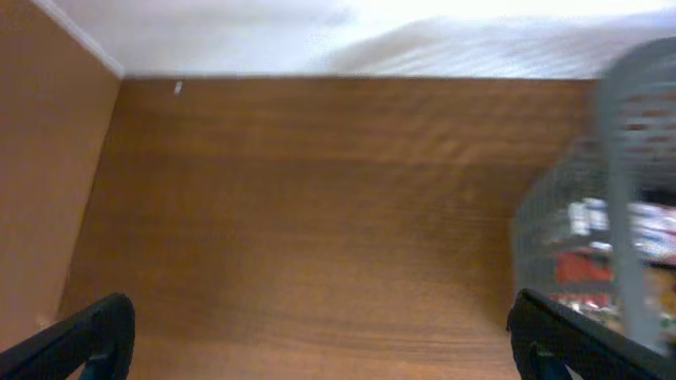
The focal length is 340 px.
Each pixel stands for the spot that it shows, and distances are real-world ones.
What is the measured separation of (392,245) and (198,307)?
286mm

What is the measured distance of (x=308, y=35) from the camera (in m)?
0.483

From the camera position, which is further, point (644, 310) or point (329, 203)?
point (329, 203)

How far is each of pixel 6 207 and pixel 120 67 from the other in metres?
0.283

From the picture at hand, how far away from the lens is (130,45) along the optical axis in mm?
532

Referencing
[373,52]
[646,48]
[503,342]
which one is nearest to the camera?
[646,48]

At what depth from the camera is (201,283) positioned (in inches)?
19.15

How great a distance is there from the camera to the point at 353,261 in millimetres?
480

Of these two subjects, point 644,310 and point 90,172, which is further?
point 90,172

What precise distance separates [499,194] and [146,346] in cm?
53.8

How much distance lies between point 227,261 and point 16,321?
0.280 meters

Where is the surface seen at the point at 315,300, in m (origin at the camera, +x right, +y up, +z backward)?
(-0.033, -0.150, -0.469)

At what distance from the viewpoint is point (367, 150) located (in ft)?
1.715

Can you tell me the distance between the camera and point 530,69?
1.705 feet

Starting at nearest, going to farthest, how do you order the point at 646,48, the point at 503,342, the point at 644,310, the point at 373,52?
the point at 644,310, the point at 646,48, the point at 503,342, the point at 373,52

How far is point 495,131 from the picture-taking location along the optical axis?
51.6cm

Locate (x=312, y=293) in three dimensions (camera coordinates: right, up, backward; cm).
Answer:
(-3.8, -14.2, -47.1)

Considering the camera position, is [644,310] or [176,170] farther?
[176,170]

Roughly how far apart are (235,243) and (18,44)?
1.200 feet

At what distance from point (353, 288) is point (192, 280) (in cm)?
23.0

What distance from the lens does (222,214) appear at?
51.2 cm

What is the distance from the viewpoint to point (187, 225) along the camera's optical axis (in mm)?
512

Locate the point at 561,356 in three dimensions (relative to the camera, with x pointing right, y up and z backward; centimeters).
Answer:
(4.9, -3.6, -7.4)
